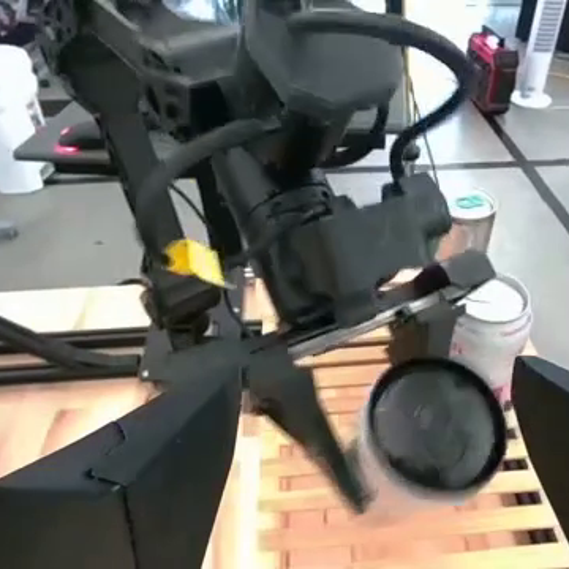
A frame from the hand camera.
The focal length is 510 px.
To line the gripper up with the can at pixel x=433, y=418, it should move 2.8 cm right and 6.2 cm down.
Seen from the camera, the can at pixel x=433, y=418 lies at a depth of 19.9 cm.
